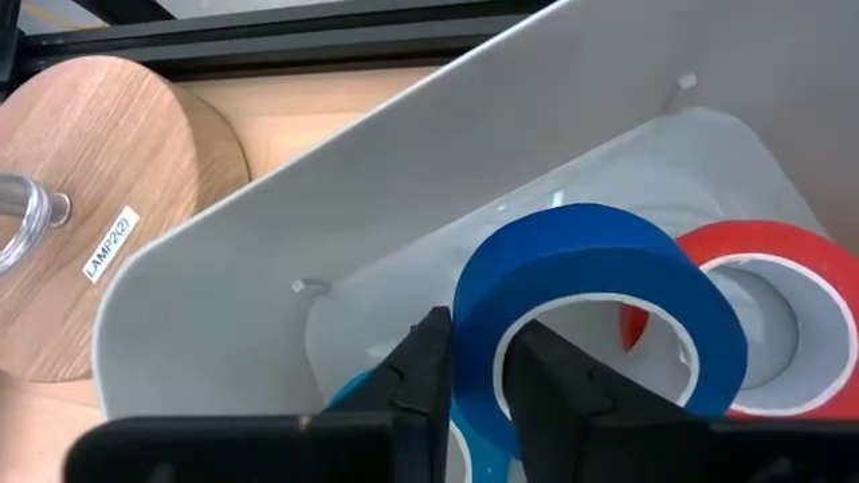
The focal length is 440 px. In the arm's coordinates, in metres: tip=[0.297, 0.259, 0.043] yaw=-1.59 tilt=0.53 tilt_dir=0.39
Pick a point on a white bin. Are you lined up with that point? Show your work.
White bin: pixel (219, 344)
Going straight down, the gripper lands at: (473, 321)
Error right in the picture ≈ -0.069 m
Error up in the picture ≈ -0.006 m
Picture right, in the arm's axes = (cos(yaw), sin(yaw)) = (cos(-1.59), sin(-1.59)) = (-0.019, -1.000)
Picture up, in the arm's axes = (-sin(yaw), cos(yaw)) = (1.000, -0.019)
Move = error right × picture right + error up × picture up = -0.069 × (-0.019, -1.000) + (-0.006) × (1.000, -0.019) = (-0.005, 0.069) m
New position = tip + move = (0.297, 0.259) + (-0.005, 0.069) = (0.292, 0.328) m
Distance to move = √((-0.005)² + 0.069²) = 0.069 m
Lined up (within 0.02 m)? 0.069 ≥ 0.02, so no
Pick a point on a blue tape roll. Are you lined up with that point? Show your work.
Blue tape roll: pixel (580, 252)
Going straight down, the gripper lands at: (473, 321)
Error right in the picture ≈ 0.025 m
Error up in the picture ≈ 0.014 m
Picture right, in the arm's axes = (cos(yaw), sin(yaw)) = (cos(-1.59), sin(-1.59)) = (-0.019, -1.000)
Picture up, in the arm's axes = (-sin(yaw), cos(yaw)) = (1.000, -0.019)
Move = error right × picture right + error up × picture up = 0.025 × (-0.019, -1.000) + 0.014 × (1.000, -0.019) = (0.014, -0.025) m
New position = tip + move = (0.297, 0.259) + (0.014, -0.025) = (0.311, 0.234) m
Distance to move = √(0.014² + (-0.025)²) = 0.029 m
Lined up (within 0.02 m)? 0.029 ≥ 0.02, so no
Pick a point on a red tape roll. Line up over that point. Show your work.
Red tape roll: pixel (771, 248)
Going straight down, the gripper lands at: (473, 321)
Error right in the picture ≈ 0.073 m
Error up in the picture ≈ 0.018 m
Picture right, in the arm's axes = (cos(yaw), sin(yaw)) = (cos(-1.59), sin(-1.59)) = (-0.019, -1.000)
Picture up, in the arm's axes = (-sin(yaw), cos(yaw)) = (1.000, -0.019)
Move = error right × picture right + error up × picture up = 0.073 × (-0.019, -1.000) + 0.018 × (1.000, -0.019) = (0.017, -0.073) m
New position = tip + move = (0.297, 0.259) + (0.017, -0.073) = (0.314, 0.186) m
Distance to move = √(0.017² + (-0.073)²) = 0.075 m
Lined up before the move (within 0.02 m)? 0.075 ≥ 0.02, so no
